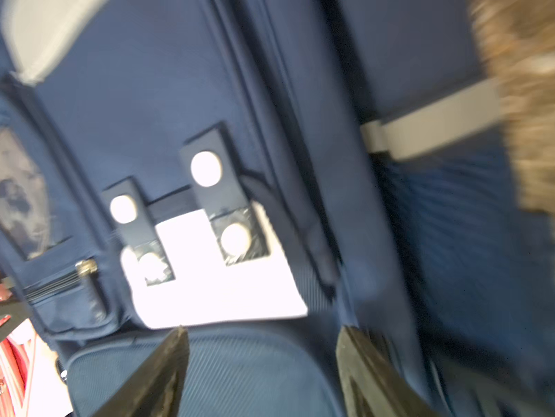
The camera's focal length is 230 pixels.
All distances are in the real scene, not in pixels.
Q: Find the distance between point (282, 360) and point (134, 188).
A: It comes to 0.114 metres.
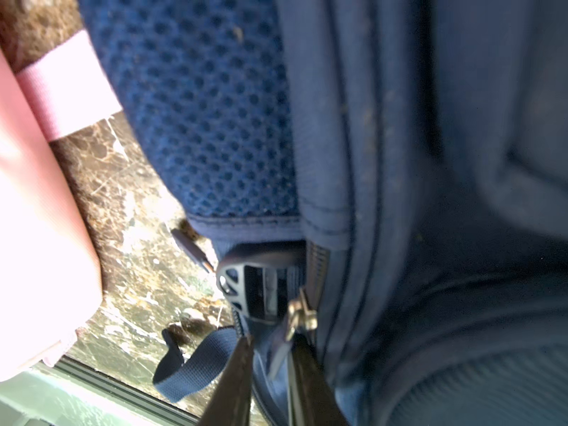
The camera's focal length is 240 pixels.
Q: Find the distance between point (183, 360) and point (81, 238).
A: It comes to 0.110 metres.
